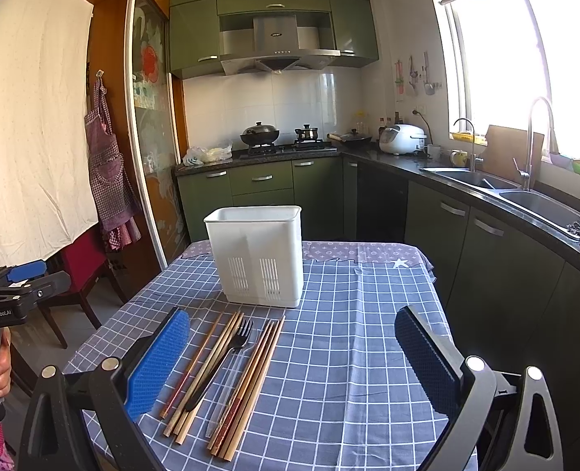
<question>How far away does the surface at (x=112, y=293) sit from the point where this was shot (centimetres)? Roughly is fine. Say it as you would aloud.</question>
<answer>One hundred sixty-five centimetres.</answer>
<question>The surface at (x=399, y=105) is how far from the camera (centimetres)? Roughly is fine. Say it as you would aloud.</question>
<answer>One hundred seventy-four centimetres.</answer>
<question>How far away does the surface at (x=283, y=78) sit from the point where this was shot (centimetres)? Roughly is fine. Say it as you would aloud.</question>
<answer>Two hundred four centimetres.</answer>
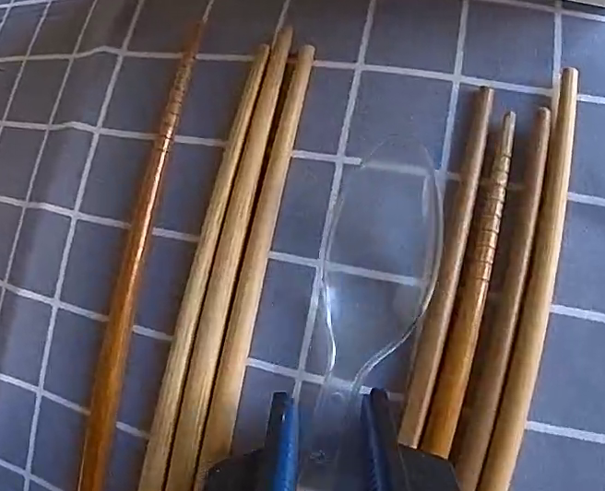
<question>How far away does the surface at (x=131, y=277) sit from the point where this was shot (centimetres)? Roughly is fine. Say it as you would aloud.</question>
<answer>Fifteen centimetres.</answer>
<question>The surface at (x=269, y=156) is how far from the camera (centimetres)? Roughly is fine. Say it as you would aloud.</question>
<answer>Fifteen centimetres.</answer>
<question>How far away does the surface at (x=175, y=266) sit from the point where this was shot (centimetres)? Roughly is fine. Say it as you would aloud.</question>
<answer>Fifteen centimetres.</answer>
